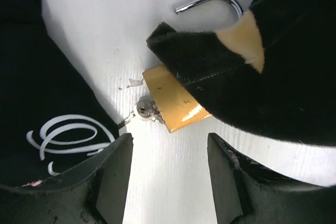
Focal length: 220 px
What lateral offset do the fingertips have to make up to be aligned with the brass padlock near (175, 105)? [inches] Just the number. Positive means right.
0.2
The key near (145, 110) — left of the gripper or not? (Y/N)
Y
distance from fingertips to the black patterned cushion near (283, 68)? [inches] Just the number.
3.7
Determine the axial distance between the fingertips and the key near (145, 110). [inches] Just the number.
2.4
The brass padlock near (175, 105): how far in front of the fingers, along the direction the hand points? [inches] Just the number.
2.3
